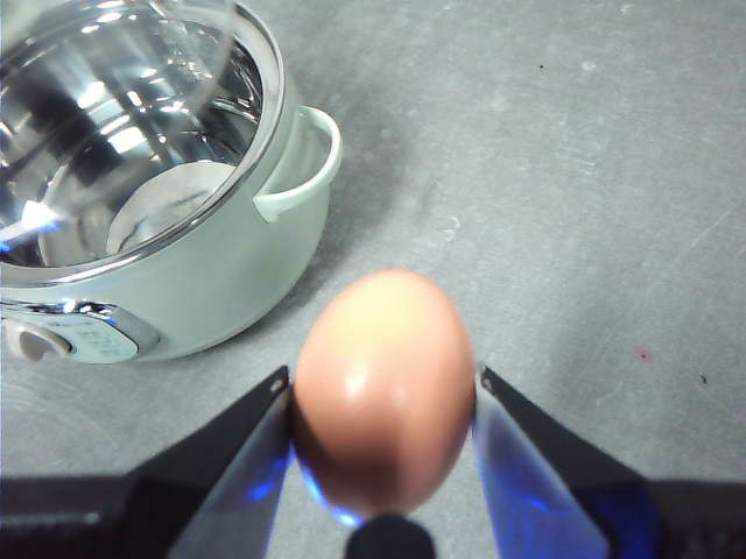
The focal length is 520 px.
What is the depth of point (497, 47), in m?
0.49
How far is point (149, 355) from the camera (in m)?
0.34
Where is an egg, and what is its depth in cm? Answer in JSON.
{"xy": [385, 377], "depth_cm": 10.5}
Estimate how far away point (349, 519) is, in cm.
11.0
